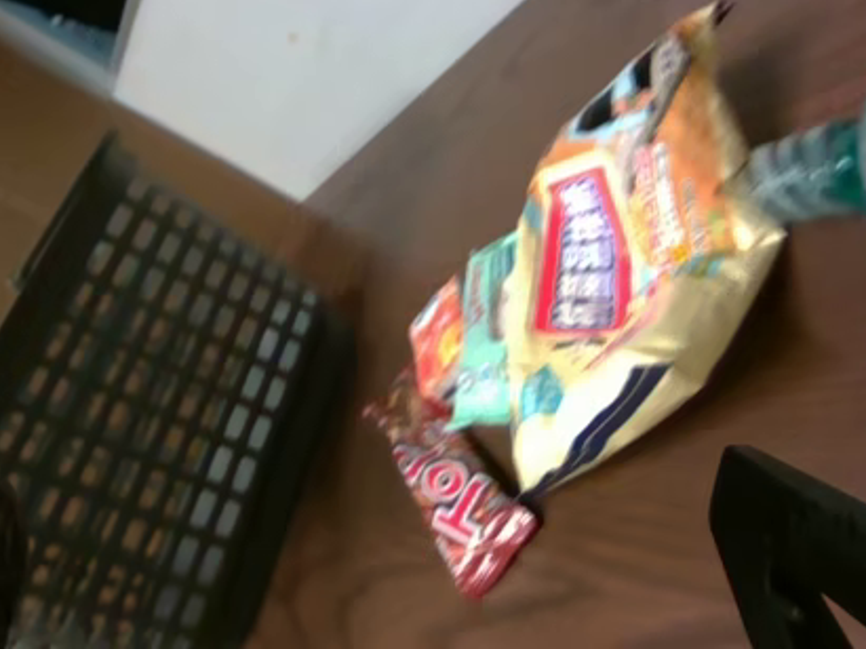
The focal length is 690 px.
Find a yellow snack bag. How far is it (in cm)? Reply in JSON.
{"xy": [645, 249], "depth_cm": 29.2}
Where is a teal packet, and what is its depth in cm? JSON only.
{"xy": [483, 407], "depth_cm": 35.7}
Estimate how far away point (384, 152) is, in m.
0.842
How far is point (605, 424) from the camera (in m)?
0.245
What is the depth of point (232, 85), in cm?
95.4
